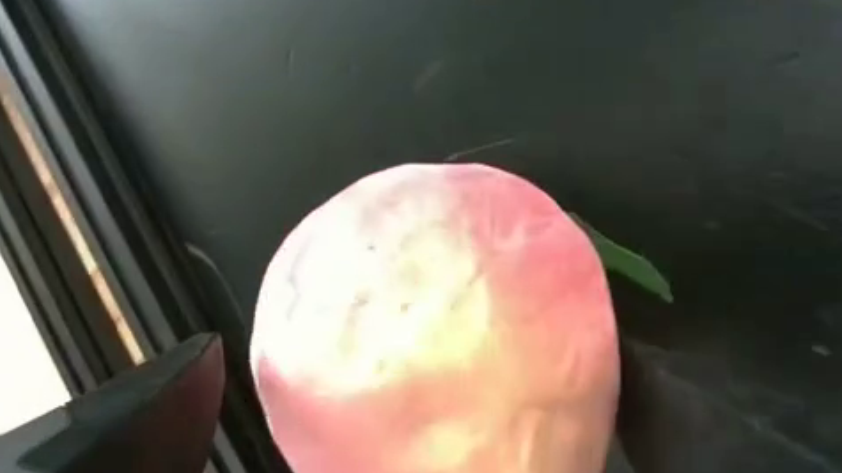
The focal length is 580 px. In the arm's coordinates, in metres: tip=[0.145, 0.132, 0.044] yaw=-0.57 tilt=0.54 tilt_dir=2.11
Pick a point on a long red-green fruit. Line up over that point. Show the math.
Long red-green fruit: at (435, 335)
Spot straight below the gripper: (416, 358)
Error right in the picture ≈ 0.012 m
Error up in the picture ≈ 0.011 m
Picture right, in the arm's axes = (cos(yaw), sin(yaw)) = (cos(-0.57), sin(-0.57)) = (0.842, -0.540)
Picture up, in the arm's axes = (-sin(yaw), cos(yaw)) = (0.540, 0.842)
Move = error right × picture right + error up × picture up = 0.012 × (0.842, -0.540) + 0.011 × (0.540, 0.842) = (0.016, 0.003) m
New position = tip + move = (0.145, 0.132) + (0.016, 0.003) = (0.161, 0.135) m
Distance to move = √(0.016² + 0.003²) = 0.016 m
Lined up already (within 0.02 m)? 0.016 < 0.02, so yes
